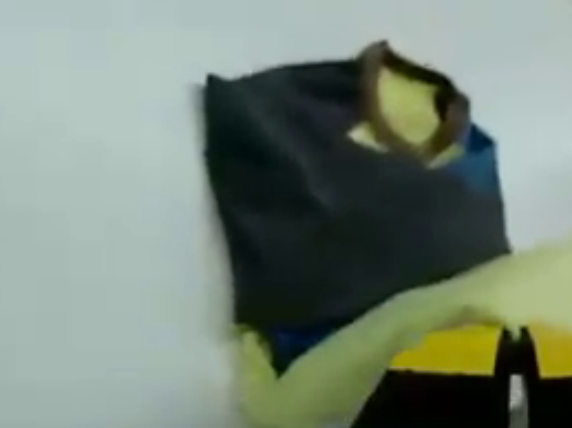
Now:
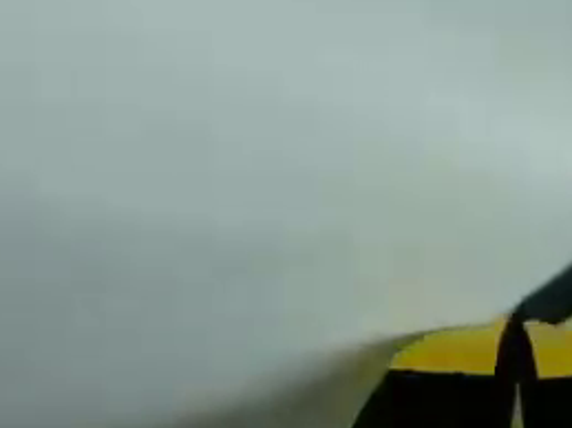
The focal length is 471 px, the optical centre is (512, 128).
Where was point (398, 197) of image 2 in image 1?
[124, 0]
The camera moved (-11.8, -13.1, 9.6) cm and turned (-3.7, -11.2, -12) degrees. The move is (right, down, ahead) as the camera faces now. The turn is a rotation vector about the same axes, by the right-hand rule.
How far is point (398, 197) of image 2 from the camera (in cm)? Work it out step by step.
Same point in image 1: (124, 0)
Lens distortion: too large to triangulate
Depth by eye: about 10.5 cm
